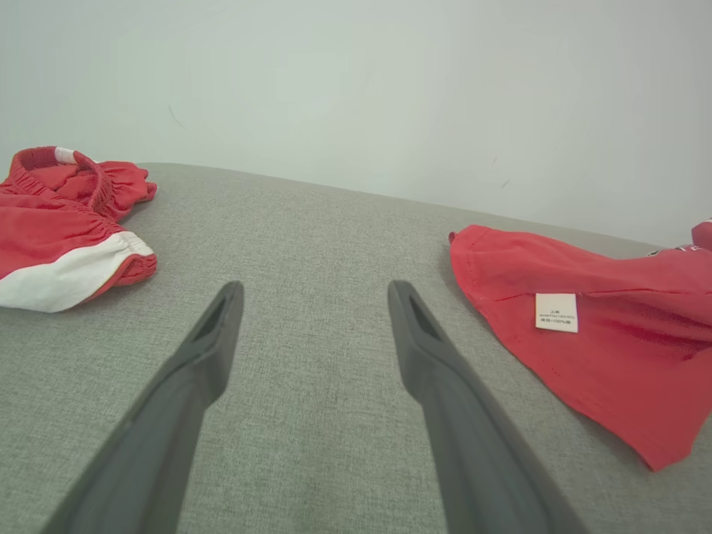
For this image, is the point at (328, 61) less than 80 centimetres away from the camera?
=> yes
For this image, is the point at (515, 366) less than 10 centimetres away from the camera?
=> no
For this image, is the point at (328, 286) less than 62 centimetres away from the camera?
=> yes
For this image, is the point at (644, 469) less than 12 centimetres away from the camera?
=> no
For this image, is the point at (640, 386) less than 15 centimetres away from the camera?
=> no
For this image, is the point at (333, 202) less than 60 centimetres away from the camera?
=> yes
